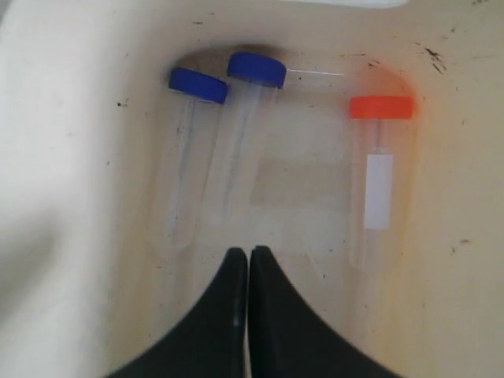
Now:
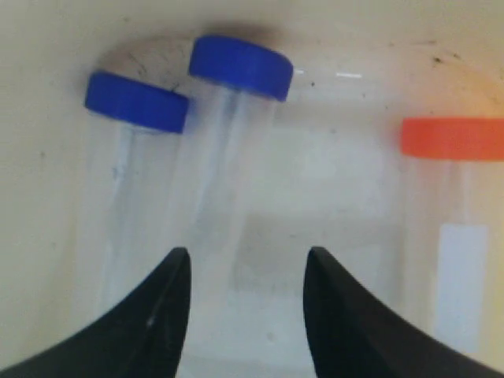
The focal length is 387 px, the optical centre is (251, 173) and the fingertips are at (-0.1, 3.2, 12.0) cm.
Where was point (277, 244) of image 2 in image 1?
[277, 175]
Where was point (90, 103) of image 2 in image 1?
[172, 85]
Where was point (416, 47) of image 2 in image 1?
[356, 57]
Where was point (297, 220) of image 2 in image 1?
[289, 160]
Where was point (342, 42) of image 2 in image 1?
[316, 54]
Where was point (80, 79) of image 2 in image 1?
[167, 72]
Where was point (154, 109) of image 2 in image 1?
[210, 88]
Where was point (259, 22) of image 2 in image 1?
[268, 43]
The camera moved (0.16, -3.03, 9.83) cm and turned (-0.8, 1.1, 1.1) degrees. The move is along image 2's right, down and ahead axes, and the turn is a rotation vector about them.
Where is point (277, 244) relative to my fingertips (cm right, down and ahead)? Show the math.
Match in image 1: (277, 175)
Lens distortion: small
With the camera's turn undone = (277, 175) rotated by (0.8, -1.1, -1.1) degrees = (270, 169)
Shift in y = 169 - 244 = -75 px
Pixels from centre = 169 - 173 = -4 px
Depth = (focal length * move down - pixels from centre * move ahead) / shift = (387 * (-3.03) - (-4) * 9.83) / (-75) = (-1172.61 - (-39.32)) / (-75) = -1133.29 / (-75) = 15.1 cm
Right of the camera = (x - centre x) * depth / focal length = (277 - 251) * 15.1 / 387 = 1.0 cm
Down from the camera = (y - centre y) * depth / focal length = (244 - 173) * 15.1 / 387 = 2.8 cm
Offset = (right, down, depth) - fingertips = (1.0, 2.8, 15.1) - (-0.1, 3.2, 12.0) = (1.1, -0.4, 3.1) cm
Between the fingers? no
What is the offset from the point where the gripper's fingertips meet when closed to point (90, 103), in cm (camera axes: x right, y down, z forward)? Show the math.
Match in image 1: (172, 85)
Lens distortion: small
With the camera's turn undone = (172, 85) rotated by (0.8, -1.1, -1.1) degrees = (162, 81)
Shift in x = 162 - 90 = 72 px
Pixels from centre = 162 - 251 = -89 px
Depth = (focal length * move right - pixels from centre * move ahead) / shift = (387 * 0.16 - (-89) * 9.83) / 72 = (61.92 - (-874.87)) / 72 = 936.79 / 72 = 13.0 cm
Right of the camera = (x - centre x) * depth / focal length = (90 - 251) * 13.0 / 387 = -5.4 cm
Down from the camera = (y - centre y) * depth / focal length = (103 - 173) * 13.0 / 387 = -2.4 cm
Offset = (right, down, depth) - fingertips = (-5.4, -2.4, 13.0) - (-0.1, 3.2, 12.0) = (-5.3, -5.6, 1.0) cm
Between the fingers? no
